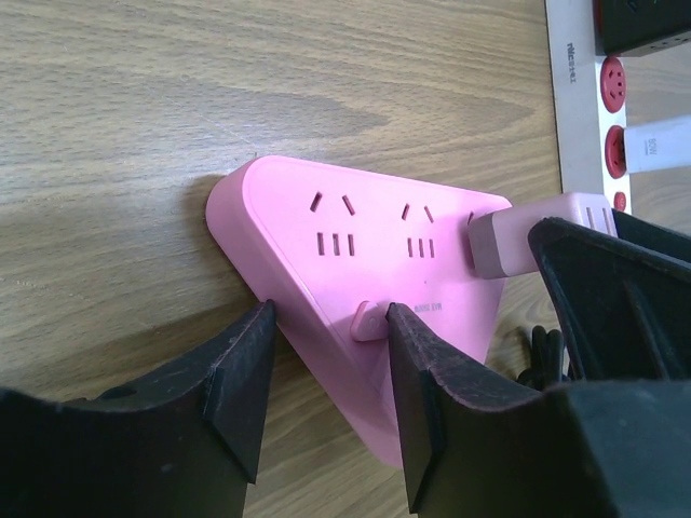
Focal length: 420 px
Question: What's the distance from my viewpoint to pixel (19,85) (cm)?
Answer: 11.6 centimetres

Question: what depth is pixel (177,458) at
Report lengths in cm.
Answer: 6.6 centimetres

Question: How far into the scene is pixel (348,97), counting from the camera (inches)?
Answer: 7.3 inches

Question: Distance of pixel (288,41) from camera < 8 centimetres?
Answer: No

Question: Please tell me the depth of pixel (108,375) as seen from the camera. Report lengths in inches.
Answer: 5.2 inches

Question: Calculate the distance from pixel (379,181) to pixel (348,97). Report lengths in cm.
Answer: 5.3 centimetres

